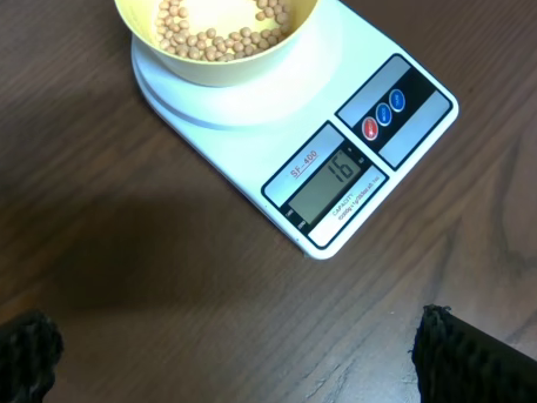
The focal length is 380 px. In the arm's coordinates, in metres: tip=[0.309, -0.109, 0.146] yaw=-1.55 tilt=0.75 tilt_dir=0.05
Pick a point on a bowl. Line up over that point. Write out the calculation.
Bowl: pixel (221, 8)
Going straight down, the gripper lands at: (242, 322)
Error right in the image: about -0.014 m
Error up in the image: about 0.198 m
Image right, in the arm's axes = (cos(yaw), sin(yaw)) = (cos(-1.55), sin(-1.55)) = (0.021, -1.000)
Image up, in the arm's axes = (-sin(yaw), cos(yaw)) = (1.000, 0.021)
Move = error right * image right + error up * image up = -0.014 * (0.021, -1.000) + 0.198 * (1.000, 0.021) = (0.198, 0.018) m
Goal = tip + move = (0.309, -0.109) + (0.198, 0.018) = (0.507, -0.091) m
Distance to move = sqrt(0.198^2 + 0.018^2) = 0.199 m
Lined up before the move (within 0.02 m)? 0.199 >= 0.02, so no
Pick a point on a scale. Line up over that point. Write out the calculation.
Scale: pixel (315, 134)
Going straight down, the gripper lands at: (242, 322)
Error right in the image: about 0.047 m
Error up in the image: about 0.118 m
Image right, in the arm's axes = (cos(yaw), sin(yaw)) = (cos(-1.55), sin(-1.55)) = (0.021, -1.000)
Image up, in the arm's axes = (-sin(yaw), cos(yaw)) = (1.000, 0.021)
Move = error right * image right + error up * image up = 0.047 * (0.021, -1.000) + 0.118 * (1.000, 0.021) = (0.119, -0.045) m
Goal = tip + move = (0.309, -0.109) + (0.119, -0.045) = (0.428, -0.154) m
Distance to move = sqrt(0.119^2 + (-0.045)^2) = 0.127 m
Lined up before the move (within 0.02 m)? 0.127 >= 0.02, so no
